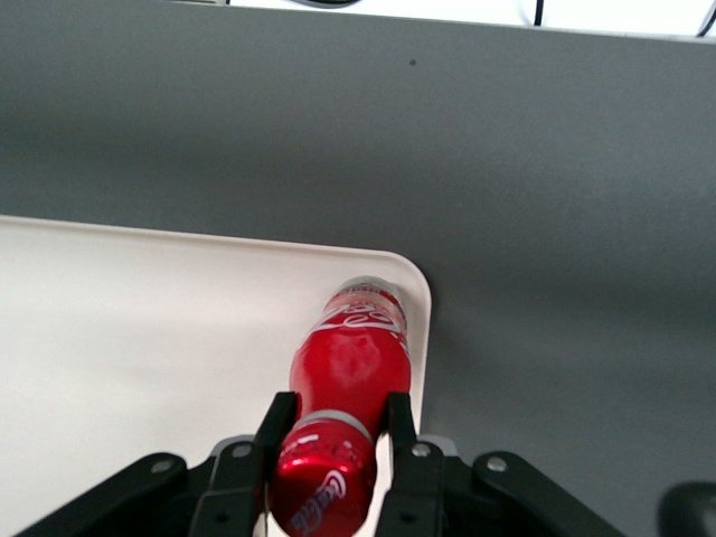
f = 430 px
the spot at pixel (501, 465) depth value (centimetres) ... 10
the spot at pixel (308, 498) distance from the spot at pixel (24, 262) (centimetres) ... 33
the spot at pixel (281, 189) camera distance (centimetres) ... 31
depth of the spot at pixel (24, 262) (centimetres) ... 32
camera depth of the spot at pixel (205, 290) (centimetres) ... 31
